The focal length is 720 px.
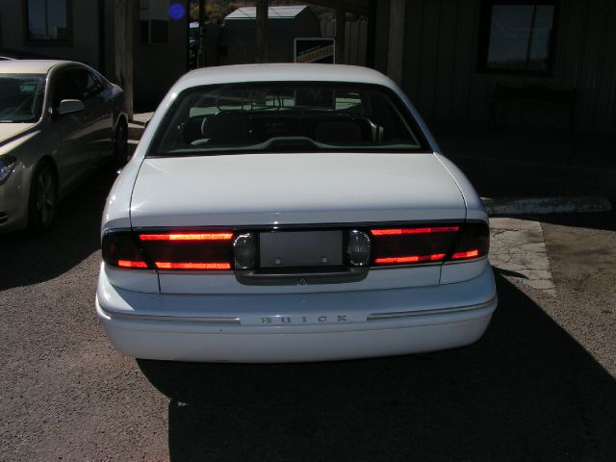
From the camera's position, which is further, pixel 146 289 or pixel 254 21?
pixel 254 21

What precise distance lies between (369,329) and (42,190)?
4.19 m

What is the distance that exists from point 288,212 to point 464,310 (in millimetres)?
854

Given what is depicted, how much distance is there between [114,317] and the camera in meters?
3.01

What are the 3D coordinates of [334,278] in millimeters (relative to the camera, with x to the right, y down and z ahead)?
(110, 198, 3002)

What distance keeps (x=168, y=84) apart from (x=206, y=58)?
5073 millimetres

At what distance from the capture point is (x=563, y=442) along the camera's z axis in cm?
314

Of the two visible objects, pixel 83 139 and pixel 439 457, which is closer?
pixel 439 457

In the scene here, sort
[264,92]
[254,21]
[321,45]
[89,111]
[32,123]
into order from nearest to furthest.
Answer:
[264,92] → [32,123] → [89,111] → [321,45] → [254,21]

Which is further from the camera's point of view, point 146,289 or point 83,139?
point 83,139

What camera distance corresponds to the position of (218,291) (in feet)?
9.83

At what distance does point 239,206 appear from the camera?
2955 millimetres

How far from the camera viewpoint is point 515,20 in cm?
1171

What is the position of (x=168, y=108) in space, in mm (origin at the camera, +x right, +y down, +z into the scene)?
(-775, -684, 4020)

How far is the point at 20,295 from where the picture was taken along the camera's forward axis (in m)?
4.88

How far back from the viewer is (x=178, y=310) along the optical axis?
294 centimetres

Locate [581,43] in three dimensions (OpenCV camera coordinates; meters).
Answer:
(4.24, -2.90, 11.16)

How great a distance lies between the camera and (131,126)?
10.7 metres

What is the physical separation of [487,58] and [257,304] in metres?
10.0

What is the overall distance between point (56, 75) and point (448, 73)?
699 centimetres

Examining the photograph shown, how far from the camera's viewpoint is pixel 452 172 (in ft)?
11.4

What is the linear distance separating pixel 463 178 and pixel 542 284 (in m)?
2.07

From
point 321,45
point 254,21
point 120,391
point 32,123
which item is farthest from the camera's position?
point 254,21
